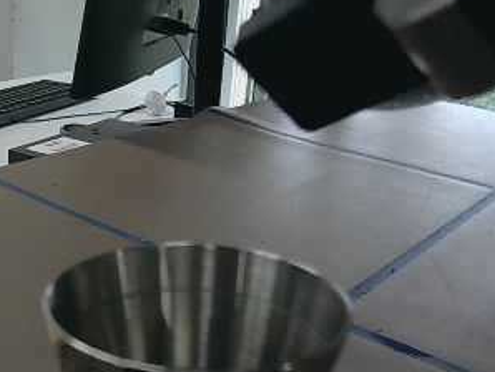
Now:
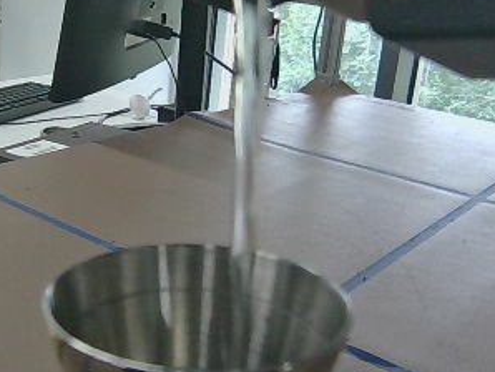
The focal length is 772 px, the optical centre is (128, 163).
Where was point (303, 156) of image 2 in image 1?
[324, 150]
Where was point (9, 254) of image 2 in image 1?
[39, 250]
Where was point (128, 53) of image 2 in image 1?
[147, 50]
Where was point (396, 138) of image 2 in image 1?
[415, 131]
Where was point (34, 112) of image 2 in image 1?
[51, 109]
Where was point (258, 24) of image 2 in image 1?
moved
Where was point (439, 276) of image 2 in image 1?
[467, 267]
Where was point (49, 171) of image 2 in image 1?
[72, 168]
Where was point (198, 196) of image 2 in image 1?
[222, 191]
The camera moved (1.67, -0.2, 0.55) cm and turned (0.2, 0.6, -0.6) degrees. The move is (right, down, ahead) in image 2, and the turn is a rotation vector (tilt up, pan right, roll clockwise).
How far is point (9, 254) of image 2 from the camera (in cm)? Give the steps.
In image 1: (39, 250)
Lens distortion: small
Without the rotation = (39, 250) rotated by (-0.2, -0.6, 0.6) degrees = (30, 252)
Shift in x = 30 - 9 = 21 px
Pixels from centre = 30 - 128 = -98 px
Depth = (focal length * move right - pixels from centre * move ahead) / shift = (772 * 1.67 - (-98) * 0.55) / 21 = (1289.24 - (-53.9)) / 21 = 1343.14 / 21 = 64.0 cm
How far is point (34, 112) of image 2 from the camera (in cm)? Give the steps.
In image 1: (51, 109)
Lens distortion: small
Without the rotation = (51, 109) rotated by (-0.2, -0.6, 0.6) degrees = (43, 111)
Shift in x = 43 - 34 = 9 px, too small to triangulate
Depth by eye ≈ 145.3 cm
